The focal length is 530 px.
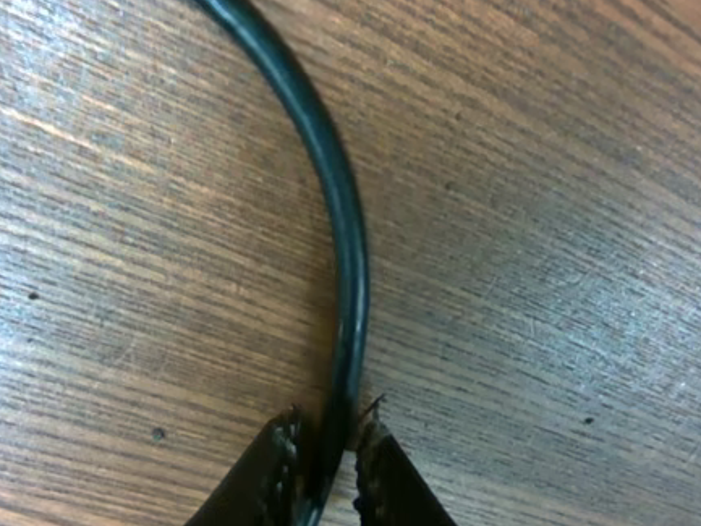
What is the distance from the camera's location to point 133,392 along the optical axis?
0.091m

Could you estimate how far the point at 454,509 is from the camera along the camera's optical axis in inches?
4.38

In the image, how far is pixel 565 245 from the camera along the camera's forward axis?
0.096m

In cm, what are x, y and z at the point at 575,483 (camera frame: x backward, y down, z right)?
(-11.5, 4.8, 4.9)

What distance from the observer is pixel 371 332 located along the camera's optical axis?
0.095 meters

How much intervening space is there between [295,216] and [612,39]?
0.059 meters

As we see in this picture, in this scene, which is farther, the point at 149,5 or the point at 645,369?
the point at 645,369

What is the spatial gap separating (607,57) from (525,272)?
38mm

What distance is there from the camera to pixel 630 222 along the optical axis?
0.097 m

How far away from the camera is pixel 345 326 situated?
92mm

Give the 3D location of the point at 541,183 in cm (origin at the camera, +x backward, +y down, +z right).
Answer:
(-9.2, -1.4, 3.3)

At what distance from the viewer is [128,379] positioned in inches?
3.53

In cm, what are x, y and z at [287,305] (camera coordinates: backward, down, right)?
(-9.1, 0.7, -1.1)

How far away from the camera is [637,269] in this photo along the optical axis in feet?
0.330

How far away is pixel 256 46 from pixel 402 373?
0.061 m

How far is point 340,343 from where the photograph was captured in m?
0.093

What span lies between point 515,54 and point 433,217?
0.029m

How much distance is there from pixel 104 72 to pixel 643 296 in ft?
0.336

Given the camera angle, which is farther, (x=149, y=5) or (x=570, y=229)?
(x=570, y=229)

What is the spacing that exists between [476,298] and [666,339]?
0.140 ft
